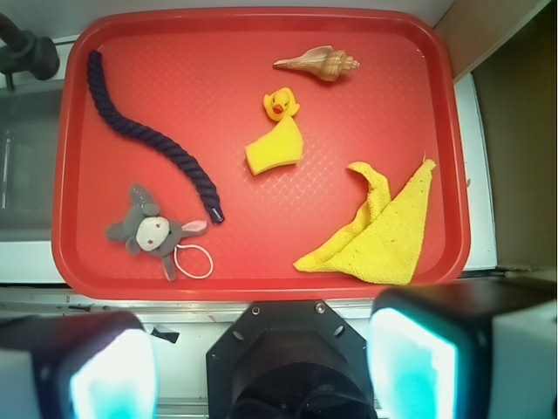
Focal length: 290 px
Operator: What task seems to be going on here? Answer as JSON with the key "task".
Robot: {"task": "picking up or sorting small objects on a tray"}
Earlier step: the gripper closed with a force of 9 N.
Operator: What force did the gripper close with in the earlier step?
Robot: 9 N
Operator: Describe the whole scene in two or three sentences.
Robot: A red tray seen from above holds a dark rope, a grey plush animal, a small rubber duck, a yellow sponge-like piece, a yellow cloth and a spiral shell. Dark gripper parts with glowing blue-white areas show along the bottom edge. Around the tray are pale surfaces, with a grey basin-like area on the left.
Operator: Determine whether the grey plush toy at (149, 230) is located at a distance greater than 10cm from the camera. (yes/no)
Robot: Yes.
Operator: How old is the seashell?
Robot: Can't tell from the photo.
